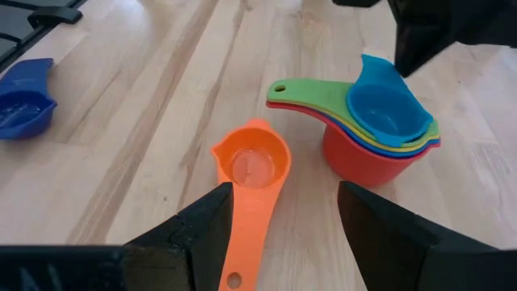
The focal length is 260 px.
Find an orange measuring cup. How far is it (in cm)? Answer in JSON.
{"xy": [252, 153], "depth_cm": 23.4}
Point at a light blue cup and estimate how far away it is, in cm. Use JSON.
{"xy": [386, 109], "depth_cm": 23.5}
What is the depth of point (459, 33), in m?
0.194
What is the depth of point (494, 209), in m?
0.240
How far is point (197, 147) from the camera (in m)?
0.247
